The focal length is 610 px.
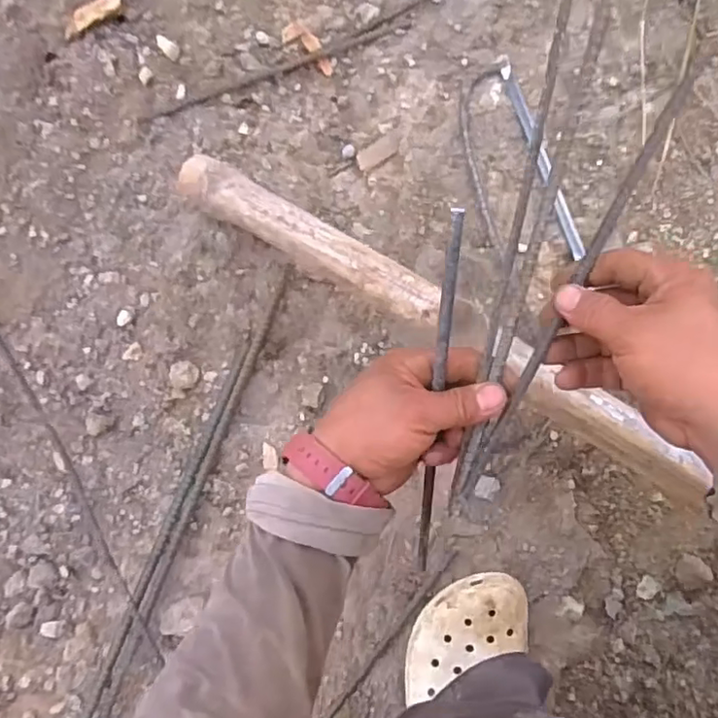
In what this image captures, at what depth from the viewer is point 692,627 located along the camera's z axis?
1.782 ft

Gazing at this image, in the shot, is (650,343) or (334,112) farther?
(334,112)

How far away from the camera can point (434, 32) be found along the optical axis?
2.338 ft

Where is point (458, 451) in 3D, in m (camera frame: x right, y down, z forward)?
(0.069, 0.064, 0.402)

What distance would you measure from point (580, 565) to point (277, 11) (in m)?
0.681

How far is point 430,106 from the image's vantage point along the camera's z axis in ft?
2.274

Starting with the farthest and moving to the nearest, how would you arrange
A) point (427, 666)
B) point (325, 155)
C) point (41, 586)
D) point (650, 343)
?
point (325, 155) → point (41, 586) → point (427, 666) → point (650, 343)

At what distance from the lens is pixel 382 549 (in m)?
0.589

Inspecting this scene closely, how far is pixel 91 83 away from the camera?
74.6 cm

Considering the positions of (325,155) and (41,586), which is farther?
(325,155)

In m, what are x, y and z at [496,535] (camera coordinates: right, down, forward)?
(0.139, 0.177, 0.579)

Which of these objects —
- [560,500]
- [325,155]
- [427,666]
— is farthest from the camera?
[325,155]

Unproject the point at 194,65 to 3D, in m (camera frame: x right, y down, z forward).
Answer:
(-0.169, -0.310, 0.730)

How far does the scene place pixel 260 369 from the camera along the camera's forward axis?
65.9 centimetres

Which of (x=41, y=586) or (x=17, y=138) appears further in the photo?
(x=17, y=138)

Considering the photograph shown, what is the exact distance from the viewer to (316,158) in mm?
714

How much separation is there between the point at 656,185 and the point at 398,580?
1.592 feet

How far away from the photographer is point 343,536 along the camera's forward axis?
1.209ft

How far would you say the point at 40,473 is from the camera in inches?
26.24

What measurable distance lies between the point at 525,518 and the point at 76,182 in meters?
0.593

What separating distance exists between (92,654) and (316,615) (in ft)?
1.220

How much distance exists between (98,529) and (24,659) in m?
0.144

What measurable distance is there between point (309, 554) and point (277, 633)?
4.7 cm
